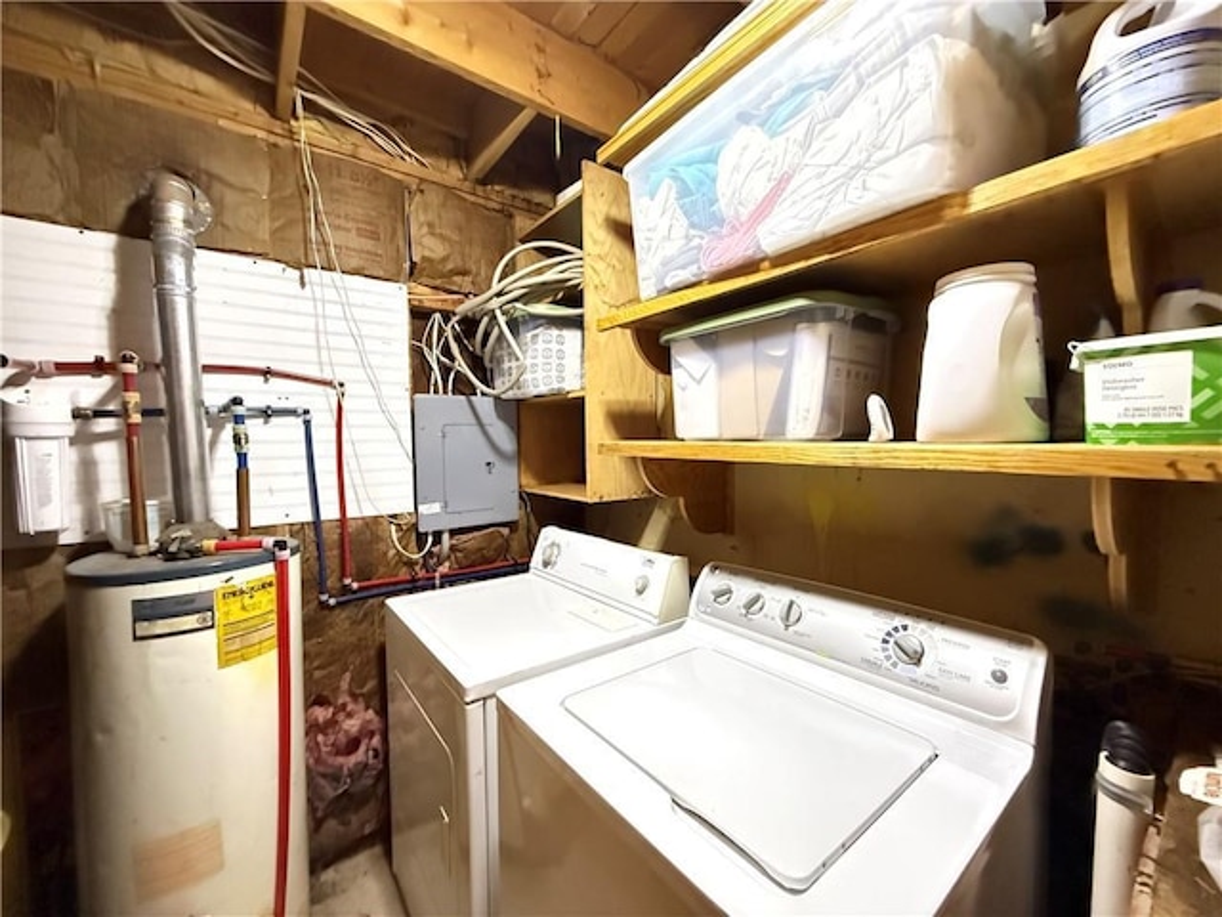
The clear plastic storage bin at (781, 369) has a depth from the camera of 1.006 metres.
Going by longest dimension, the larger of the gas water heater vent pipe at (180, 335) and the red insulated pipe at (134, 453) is the gas water heater vent pipe.
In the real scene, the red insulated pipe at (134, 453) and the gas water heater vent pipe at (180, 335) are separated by 0.256 metres, point to point.
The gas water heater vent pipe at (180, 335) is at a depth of 1.230 metres.
